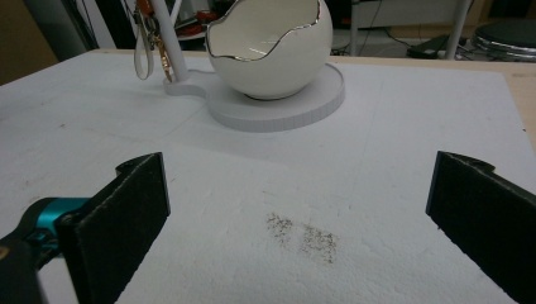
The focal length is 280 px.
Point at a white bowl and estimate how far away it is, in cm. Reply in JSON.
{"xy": [255, 27], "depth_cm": 33.5}
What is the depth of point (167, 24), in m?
0.350
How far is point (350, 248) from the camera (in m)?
0.169
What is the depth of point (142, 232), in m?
0.078
